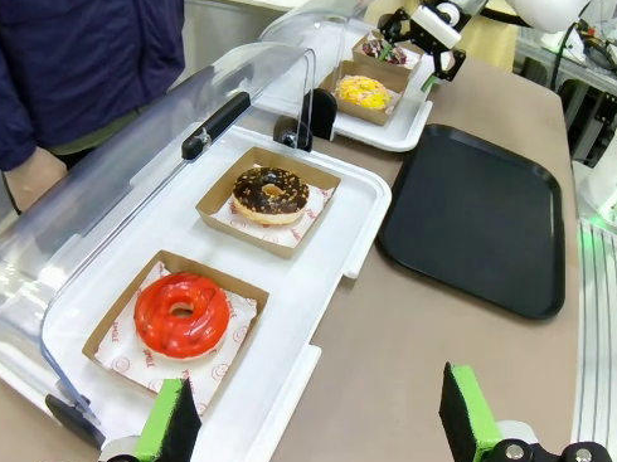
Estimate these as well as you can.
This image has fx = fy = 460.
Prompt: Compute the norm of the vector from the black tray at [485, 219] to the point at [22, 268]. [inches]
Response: 22.4 inches

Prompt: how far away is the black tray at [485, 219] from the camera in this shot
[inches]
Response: 24.3 inches

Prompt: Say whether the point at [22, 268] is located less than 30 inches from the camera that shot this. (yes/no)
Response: yes

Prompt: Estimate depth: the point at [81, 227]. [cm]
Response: 29.2 centimeters

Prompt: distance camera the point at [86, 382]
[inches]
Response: 15.1 inches

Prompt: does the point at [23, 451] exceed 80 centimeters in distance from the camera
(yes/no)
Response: no

